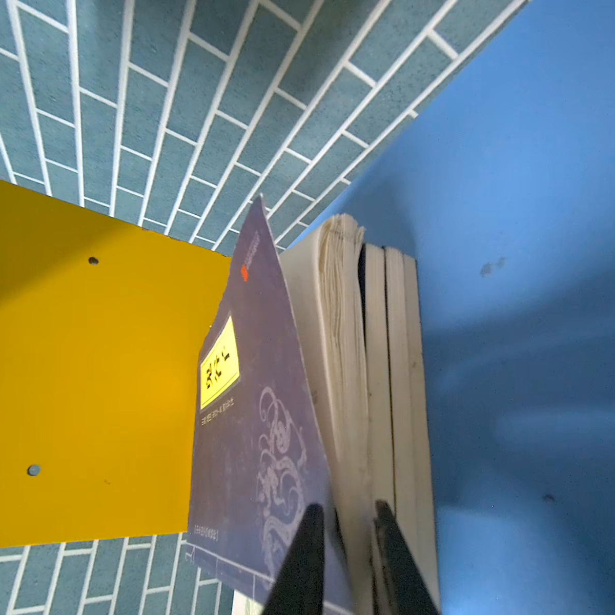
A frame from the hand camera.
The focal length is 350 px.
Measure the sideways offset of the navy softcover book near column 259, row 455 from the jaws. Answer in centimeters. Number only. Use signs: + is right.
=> -3.0
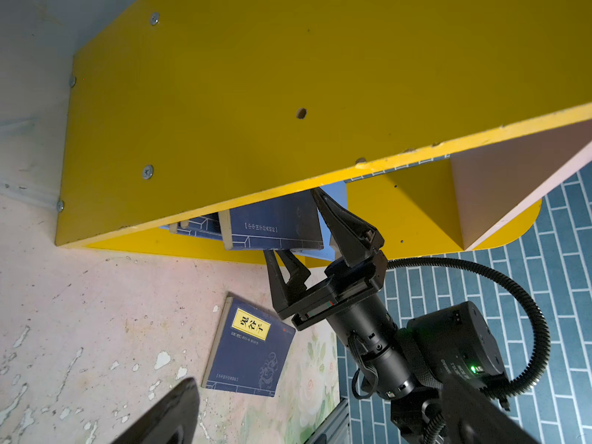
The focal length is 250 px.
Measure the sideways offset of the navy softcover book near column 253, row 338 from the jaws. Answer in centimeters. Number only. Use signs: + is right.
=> -11.5
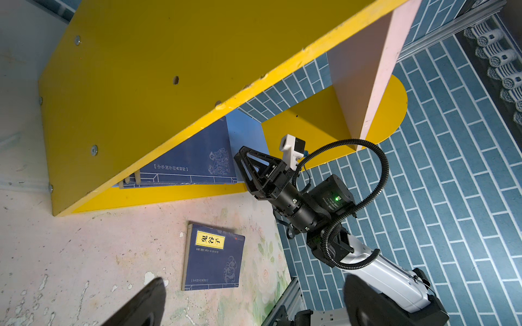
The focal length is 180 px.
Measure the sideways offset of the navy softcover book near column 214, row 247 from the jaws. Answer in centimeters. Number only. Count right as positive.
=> -9.5
